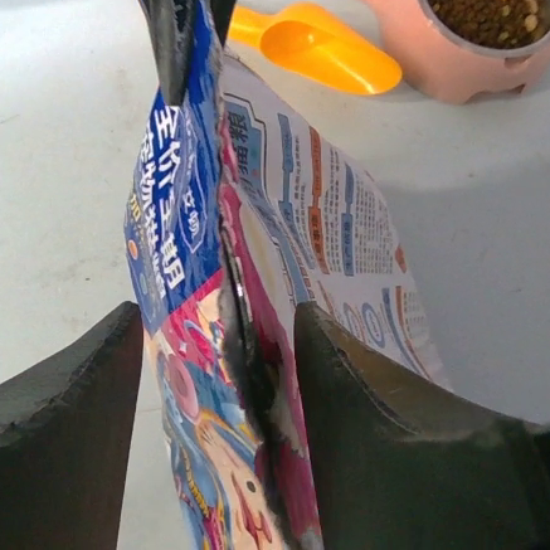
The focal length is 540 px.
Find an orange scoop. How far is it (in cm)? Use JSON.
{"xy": [301, 37], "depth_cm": 45.7}
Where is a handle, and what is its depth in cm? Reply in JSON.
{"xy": [248, 24], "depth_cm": 45.6}
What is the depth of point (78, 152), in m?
0.460
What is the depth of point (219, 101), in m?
0.160
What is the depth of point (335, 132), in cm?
47.3
